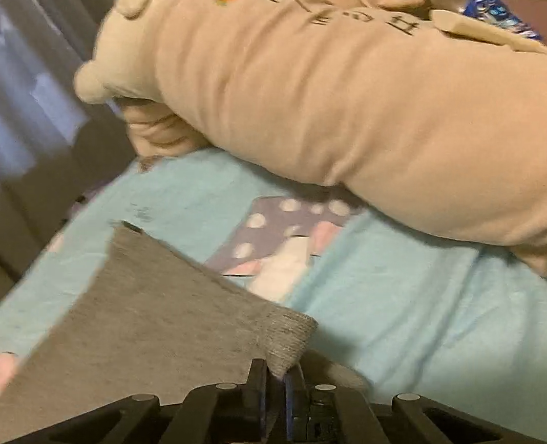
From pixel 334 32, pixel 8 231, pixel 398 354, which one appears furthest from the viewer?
pixel 8 231

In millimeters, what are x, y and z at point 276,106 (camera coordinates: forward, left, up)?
(254, -2, 79)

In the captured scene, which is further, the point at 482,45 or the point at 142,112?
the point at 142,112

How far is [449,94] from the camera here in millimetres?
181

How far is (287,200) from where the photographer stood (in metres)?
0.330

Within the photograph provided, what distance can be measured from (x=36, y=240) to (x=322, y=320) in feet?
3.914

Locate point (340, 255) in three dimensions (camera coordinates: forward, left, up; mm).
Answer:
(256, -45, -22)

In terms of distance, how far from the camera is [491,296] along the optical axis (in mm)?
190

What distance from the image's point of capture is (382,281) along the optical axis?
232 millimetres

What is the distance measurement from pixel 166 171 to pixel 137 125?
0.236ft

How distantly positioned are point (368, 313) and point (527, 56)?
0.185m

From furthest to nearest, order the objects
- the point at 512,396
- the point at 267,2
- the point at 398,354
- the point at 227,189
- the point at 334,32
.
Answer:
the point at 227,189
the point at 267,2
the point at 334,32
the point at 398,354
the point at 512,396

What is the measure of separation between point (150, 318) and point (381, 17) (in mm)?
278

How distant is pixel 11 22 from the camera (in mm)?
894

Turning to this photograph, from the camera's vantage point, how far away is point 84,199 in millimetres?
1186

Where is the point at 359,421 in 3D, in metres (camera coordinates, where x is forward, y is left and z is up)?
(0.072, -0.019, -0.042)

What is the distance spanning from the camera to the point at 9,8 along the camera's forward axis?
2.868ft

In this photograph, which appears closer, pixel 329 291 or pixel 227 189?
pixel 329 291

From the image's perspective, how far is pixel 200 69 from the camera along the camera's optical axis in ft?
0.946

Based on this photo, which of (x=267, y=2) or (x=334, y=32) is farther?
(x=267, y=2)

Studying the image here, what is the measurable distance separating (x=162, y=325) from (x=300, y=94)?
0.186 m

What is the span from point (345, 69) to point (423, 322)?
156mm

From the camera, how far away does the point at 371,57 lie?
0.213 metres
